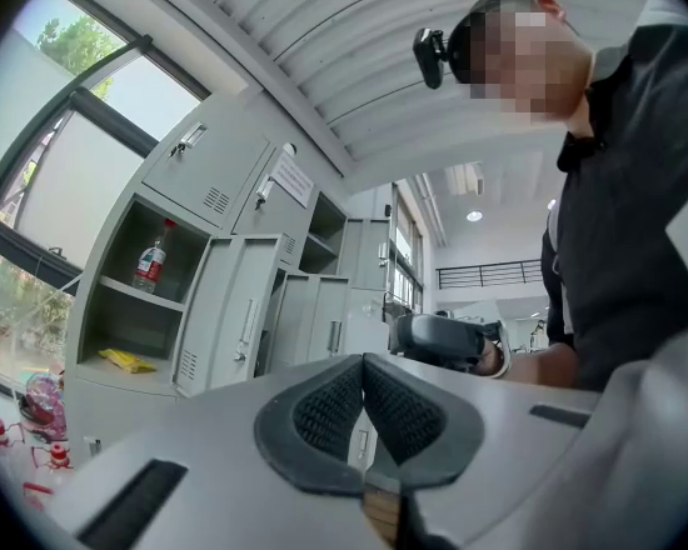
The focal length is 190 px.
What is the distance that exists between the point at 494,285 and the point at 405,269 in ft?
12.109

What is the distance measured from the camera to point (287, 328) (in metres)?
0.642

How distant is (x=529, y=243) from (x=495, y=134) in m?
6.234

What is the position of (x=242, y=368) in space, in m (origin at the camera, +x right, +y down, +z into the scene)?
(-0.209, 0.189, 0.344)

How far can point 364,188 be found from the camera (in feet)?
6.128

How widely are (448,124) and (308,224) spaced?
160.8 centimetres

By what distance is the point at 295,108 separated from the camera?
3.912ft

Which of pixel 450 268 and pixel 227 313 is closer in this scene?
pixel 227 313

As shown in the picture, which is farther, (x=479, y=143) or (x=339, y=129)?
(x=339, y=129)

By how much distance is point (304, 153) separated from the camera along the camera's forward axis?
144.0cm

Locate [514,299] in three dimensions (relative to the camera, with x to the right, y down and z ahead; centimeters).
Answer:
(543.0, 83.9, 465.8)

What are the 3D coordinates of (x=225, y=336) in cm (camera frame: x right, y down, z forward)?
(-26.5, 13.8, 38.2)

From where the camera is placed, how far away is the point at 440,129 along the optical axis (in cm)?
130.5

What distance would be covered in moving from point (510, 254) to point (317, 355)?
285.36 inches

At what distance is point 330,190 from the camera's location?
1714mm

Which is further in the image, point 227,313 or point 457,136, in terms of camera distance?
point 457,136

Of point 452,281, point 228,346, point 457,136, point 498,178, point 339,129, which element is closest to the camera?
point 228,346

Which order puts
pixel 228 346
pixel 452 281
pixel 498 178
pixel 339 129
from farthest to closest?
pixel 452 281
pixel 498 178
pixel 339 129
pixel 228 346

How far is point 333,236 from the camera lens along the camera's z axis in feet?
3.682

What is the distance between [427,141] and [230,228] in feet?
5.622

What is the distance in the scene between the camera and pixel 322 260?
1.087 m

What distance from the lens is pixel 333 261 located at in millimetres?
1057

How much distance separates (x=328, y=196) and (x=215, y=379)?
2.907 feet
